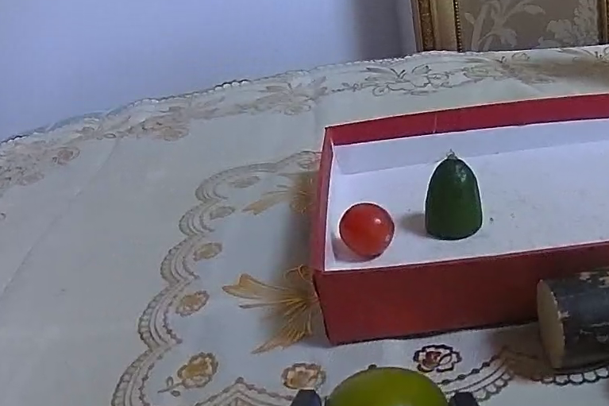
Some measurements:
Which way does the shallow red-walled cardboard tray seen at (x=399, y=300) have to go in the picture to reach the dark green fruit seen at (x=452, y=207)? Up or down? up
Is the dark green fruit seen at (x=452, y=207) wider than a width of 5 cm? Yes or no? No
